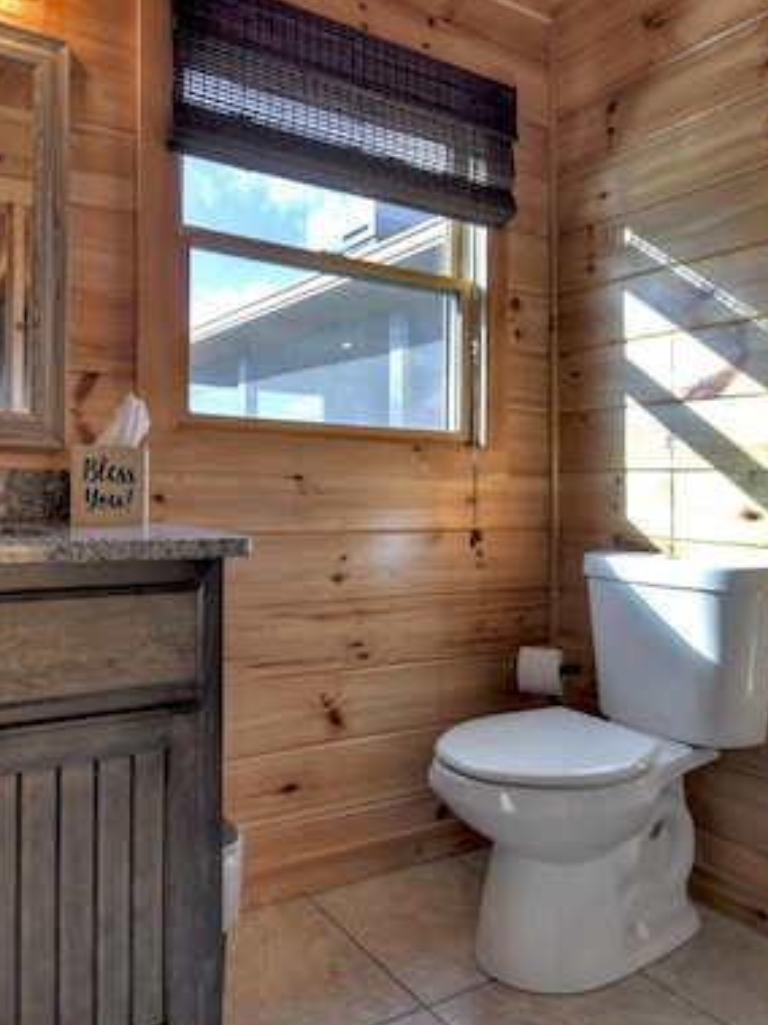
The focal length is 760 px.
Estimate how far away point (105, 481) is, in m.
1.51
